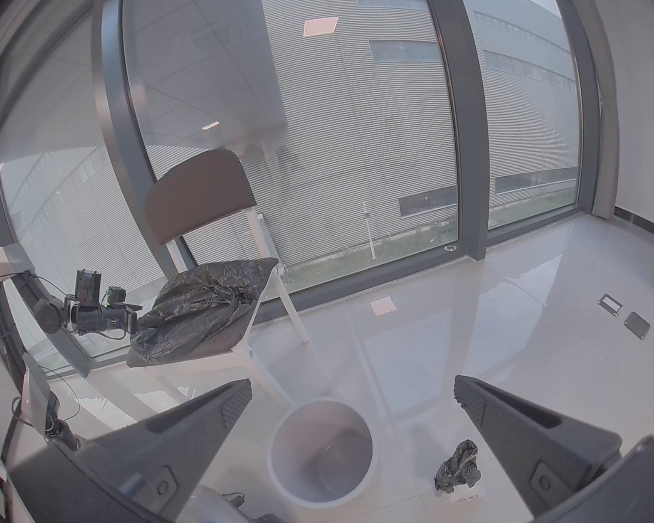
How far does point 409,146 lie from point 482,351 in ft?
3.002

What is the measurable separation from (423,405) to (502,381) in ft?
0.873

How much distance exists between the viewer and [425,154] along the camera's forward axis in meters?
0.913

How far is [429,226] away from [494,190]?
467 millimetres

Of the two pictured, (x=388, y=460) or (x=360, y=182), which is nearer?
(x=388, y=460)

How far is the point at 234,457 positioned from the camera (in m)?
0.509

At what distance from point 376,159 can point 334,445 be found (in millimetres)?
1083

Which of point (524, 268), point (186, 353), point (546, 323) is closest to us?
point (186, 353)

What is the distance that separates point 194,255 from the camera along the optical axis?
96.2cm

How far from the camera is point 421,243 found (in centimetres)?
111.4

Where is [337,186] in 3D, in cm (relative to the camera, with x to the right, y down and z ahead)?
(4.3, -33.6, 94.7)

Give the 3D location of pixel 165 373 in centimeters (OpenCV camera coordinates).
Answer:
(-42.8, 28.0, 45.1)

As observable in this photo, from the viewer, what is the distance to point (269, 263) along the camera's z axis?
54.9cm

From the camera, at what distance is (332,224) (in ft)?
3.353

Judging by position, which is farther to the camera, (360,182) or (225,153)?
(360,182)

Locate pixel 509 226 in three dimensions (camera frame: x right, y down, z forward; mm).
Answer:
(1153, -243, 1089)

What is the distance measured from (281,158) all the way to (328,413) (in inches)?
36.32

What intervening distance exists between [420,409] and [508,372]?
12.52 inches

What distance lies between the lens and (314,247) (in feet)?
3.486

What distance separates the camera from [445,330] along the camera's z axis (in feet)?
2.415

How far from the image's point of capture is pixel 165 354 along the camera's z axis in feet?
1.248

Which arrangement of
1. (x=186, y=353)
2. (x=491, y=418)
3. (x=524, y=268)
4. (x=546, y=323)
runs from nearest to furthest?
(x=491, y=418) → (x=186, y=353) → (x=546, y=323) → (x=524, y=268)

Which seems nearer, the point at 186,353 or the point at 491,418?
the point at 491,418
